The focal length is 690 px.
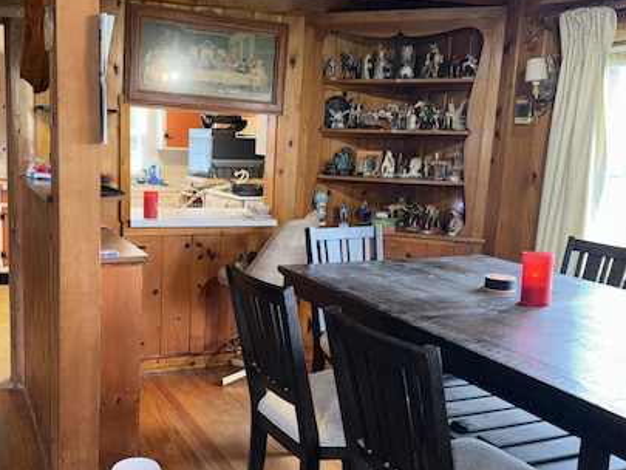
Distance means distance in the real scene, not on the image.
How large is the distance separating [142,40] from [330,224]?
1528 mm

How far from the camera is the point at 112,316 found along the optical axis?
100 inches

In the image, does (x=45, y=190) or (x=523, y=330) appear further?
(x=45, y=190)

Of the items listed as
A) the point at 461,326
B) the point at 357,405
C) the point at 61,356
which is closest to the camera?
the point at 357,405

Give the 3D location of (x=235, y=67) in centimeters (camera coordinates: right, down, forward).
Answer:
(-44, -94, 384)

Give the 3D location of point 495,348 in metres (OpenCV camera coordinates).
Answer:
(0.45, 0.28, 1.74)

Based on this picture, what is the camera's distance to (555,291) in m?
2.49

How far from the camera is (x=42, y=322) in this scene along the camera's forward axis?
8.89 ft

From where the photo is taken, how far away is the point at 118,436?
2676 millimetres

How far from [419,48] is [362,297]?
250 centimetres

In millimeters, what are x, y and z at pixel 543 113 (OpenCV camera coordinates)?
(1184, -627, 3717)

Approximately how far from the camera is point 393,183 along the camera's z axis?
4166 millimetres

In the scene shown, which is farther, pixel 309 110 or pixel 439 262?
pixel 309 110

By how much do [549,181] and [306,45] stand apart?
1537 millimetres

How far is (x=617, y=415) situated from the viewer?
1373mm

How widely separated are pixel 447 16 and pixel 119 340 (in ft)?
8.34

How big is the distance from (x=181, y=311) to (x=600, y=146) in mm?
2311

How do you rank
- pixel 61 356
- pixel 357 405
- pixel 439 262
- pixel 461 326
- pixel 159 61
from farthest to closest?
1. pixel 159 61
2. pixel 439 262
3. pixel 61 356
4. pixel 461 326
5. pixel 357 405

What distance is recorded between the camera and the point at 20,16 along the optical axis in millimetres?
3212

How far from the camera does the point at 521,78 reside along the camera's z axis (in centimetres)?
381

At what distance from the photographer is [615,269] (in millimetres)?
2811

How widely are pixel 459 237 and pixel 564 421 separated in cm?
254

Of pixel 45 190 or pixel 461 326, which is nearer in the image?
pixel 461 326
